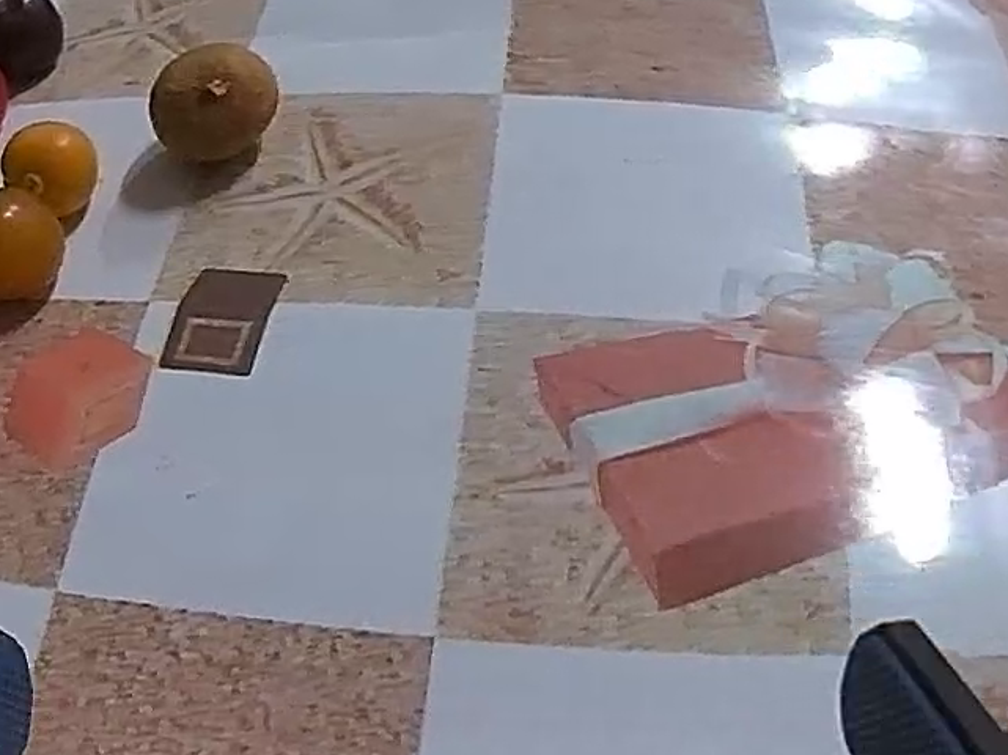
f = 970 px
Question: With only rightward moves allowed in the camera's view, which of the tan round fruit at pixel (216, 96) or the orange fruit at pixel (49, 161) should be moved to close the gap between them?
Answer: the orange fruit

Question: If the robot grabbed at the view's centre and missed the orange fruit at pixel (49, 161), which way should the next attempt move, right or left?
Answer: left

